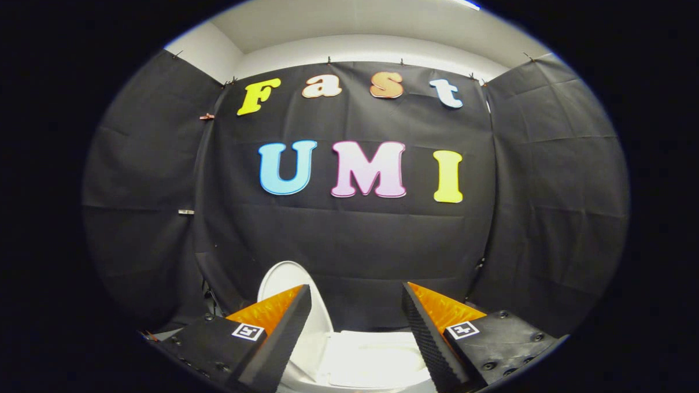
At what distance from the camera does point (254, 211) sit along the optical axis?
928 millimetres

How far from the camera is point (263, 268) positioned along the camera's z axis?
3.064ft

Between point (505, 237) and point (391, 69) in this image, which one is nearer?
point (505, 237)

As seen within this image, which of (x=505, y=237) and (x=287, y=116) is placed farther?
(x=287, y=116)

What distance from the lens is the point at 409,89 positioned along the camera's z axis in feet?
2.90

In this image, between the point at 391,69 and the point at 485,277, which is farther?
the point at 391,69

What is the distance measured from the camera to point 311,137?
3.012ft

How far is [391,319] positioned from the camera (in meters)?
0.88

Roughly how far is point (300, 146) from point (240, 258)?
834mm

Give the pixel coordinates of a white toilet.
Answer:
[365,362]

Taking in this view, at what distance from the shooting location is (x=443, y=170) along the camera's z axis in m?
0.85

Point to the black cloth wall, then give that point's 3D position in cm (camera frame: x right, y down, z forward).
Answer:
[354,236], at (2.2, 22.2, 89.6)

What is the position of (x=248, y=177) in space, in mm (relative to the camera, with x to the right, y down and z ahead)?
(-565, -125, 931)

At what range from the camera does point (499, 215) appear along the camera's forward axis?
77.6cm

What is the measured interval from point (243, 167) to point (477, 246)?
1.43 metres

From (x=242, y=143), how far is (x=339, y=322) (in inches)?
54.80

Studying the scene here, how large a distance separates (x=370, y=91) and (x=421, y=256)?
1.08 m

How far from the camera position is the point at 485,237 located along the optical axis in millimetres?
827

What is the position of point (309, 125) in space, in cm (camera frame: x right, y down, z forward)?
(-21.8, -43.8, 92.1)
